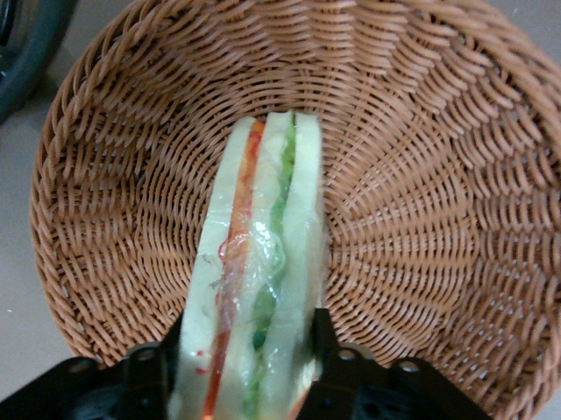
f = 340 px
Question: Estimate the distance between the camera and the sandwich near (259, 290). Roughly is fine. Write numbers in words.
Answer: Fourteen centimetres.

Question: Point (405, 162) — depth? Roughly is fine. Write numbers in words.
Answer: Nineteen centimetres.

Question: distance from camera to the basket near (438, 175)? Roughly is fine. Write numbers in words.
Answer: Nineteen centimetres.

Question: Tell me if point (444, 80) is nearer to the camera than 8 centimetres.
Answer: No.

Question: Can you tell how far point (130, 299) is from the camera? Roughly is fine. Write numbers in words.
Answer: Twenty-three centimetres.

